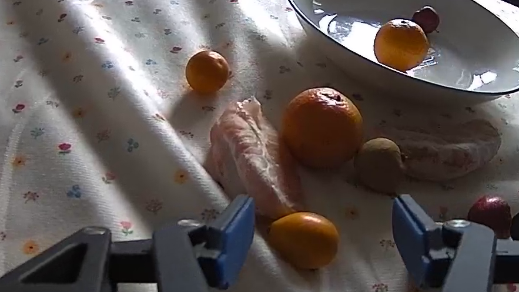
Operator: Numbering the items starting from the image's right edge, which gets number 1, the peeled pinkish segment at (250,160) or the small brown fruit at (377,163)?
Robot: the small brown fruit
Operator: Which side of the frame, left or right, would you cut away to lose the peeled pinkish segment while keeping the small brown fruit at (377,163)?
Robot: left
